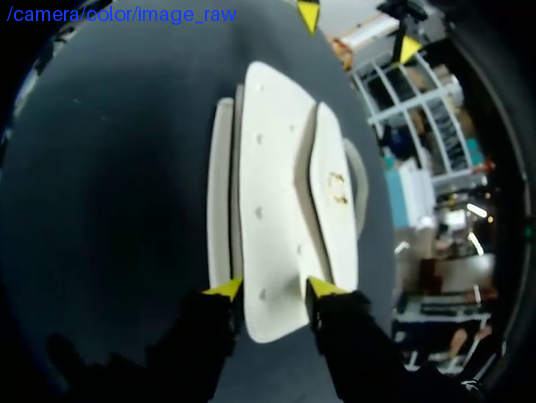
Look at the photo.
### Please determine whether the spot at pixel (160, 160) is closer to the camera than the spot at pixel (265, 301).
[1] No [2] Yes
1

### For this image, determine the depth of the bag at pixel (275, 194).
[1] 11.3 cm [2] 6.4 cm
1

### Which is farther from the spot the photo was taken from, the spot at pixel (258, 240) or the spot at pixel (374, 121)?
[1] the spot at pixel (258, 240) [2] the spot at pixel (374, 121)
2

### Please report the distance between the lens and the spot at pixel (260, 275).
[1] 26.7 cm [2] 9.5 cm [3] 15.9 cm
2

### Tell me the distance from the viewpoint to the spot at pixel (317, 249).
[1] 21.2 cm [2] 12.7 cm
2

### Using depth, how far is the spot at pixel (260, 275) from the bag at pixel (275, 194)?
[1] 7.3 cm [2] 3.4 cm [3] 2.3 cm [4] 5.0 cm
4

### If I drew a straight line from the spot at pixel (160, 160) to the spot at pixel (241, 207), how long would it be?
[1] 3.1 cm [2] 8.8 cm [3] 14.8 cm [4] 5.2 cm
2

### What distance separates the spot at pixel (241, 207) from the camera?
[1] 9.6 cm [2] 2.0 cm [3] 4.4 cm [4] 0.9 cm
1

